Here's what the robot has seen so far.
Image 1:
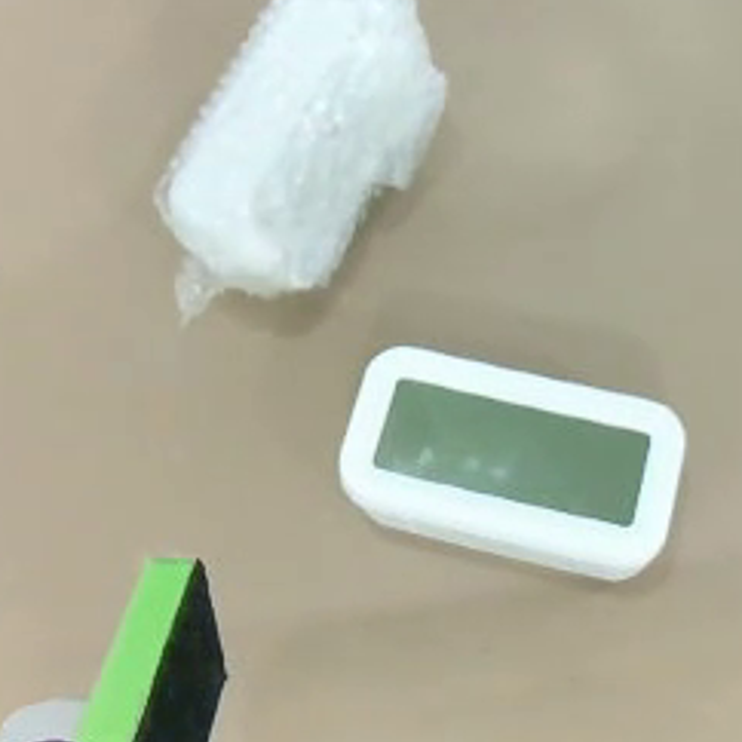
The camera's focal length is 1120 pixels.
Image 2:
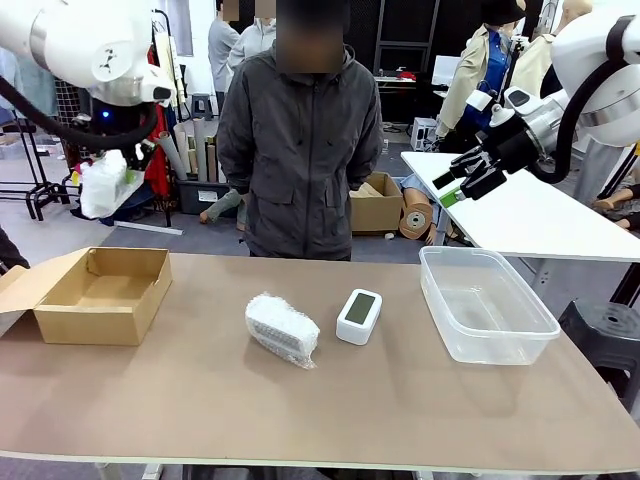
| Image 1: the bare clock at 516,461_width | 7.3 cm. |
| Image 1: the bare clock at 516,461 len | 13.5 cm. |
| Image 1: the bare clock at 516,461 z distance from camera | 44.4 cm. |
